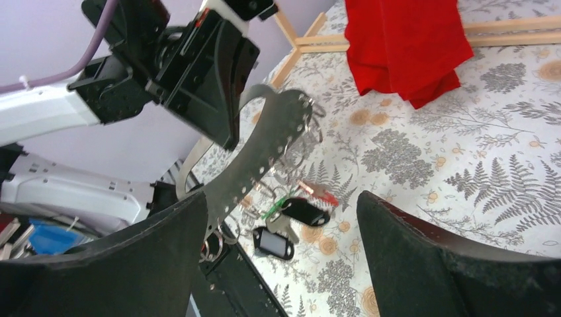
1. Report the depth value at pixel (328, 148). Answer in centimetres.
55 cm.
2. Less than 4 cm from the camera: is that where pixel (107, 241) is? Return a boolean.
False
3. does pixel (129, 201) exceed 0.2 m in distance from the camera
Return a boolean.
True
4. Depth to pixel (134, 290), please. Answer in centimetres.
8 cm.
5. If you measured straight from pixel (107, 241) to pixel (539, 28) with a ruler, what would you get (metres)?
0.60 m.
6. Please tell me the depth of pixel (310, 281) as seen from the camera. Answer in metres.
0.43 m.
